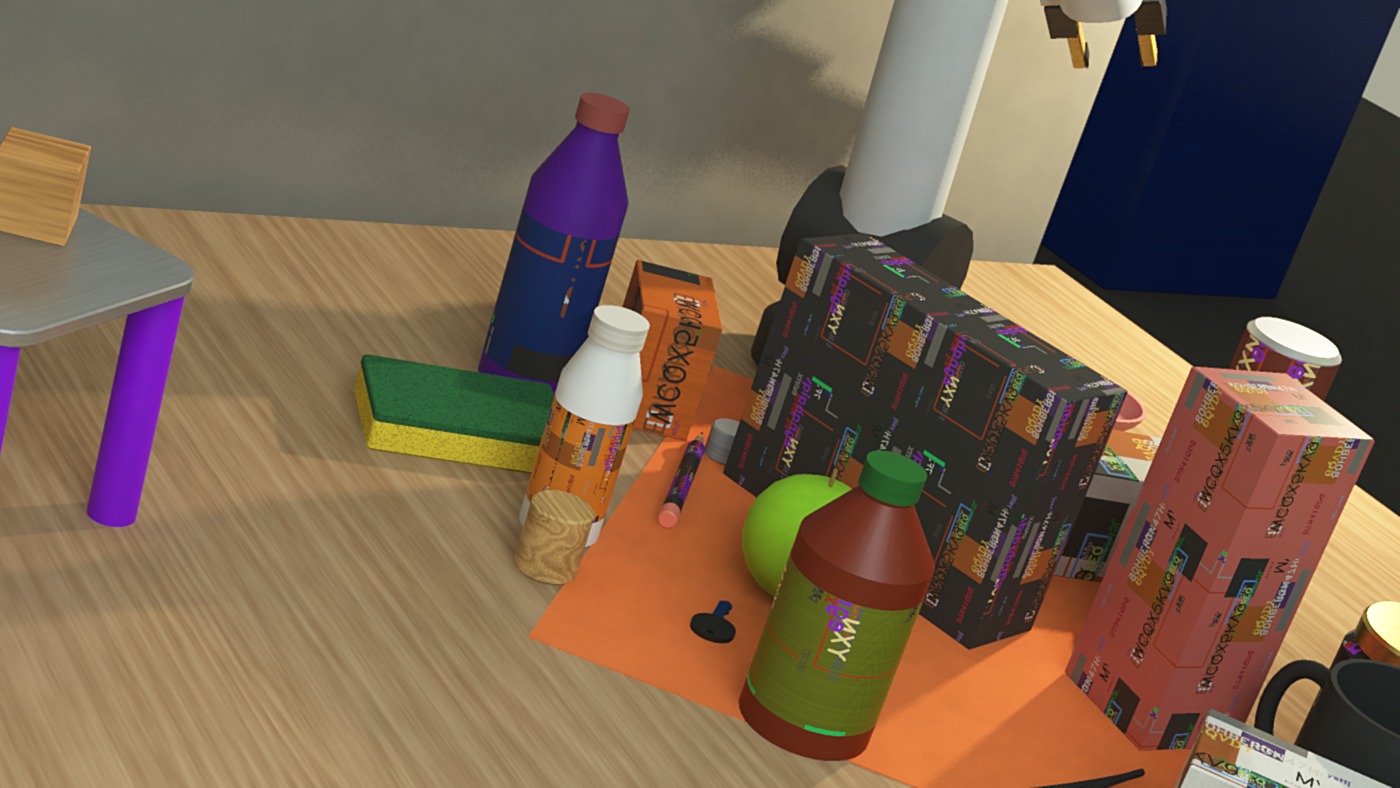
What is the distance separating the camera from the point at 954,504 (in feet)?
4.104

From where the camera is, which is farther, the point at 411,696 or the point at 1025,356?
the point at 1025,356

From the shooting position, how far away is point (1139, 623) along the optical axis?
3.980 ft

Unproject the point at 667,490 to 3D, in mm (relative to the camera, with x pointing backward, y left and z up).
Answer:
(-1325, 19, -56)

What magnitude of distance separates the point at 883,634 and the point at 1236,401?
23.0cm

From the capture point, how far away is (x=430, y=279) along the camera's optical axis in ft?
4.949

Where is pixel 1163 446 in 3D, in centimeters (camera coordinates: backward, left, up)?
(-120.4, -24.5, -2.8)

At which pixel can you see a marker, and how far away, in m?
[681,483], 1.313 m

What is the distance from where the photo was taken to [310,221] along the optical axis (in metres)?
1.538

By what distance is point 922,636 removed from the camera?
1254 millimetres

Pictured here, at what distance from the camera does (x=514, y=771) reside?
1025 millimetres

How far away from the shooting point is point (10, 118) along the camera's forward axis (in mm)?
1442

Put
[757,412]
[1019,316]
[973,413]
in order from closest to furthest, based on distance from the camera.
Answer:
[973,413] < [757,412] < [1019,316]

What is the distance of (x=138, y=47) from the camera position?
146.2 cm

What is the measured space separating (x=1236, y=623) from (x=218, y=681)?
0.524m

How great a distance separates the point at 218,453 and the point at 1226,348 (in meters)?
3.242

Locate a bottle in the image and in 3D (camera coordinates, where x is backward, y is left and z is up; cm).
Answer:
(842, 616), at (-107.5, -6.7, -10.5)

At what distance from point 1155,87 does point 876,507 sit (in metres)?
3.281

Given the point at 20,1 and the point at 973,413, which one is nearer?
the point at 973,413
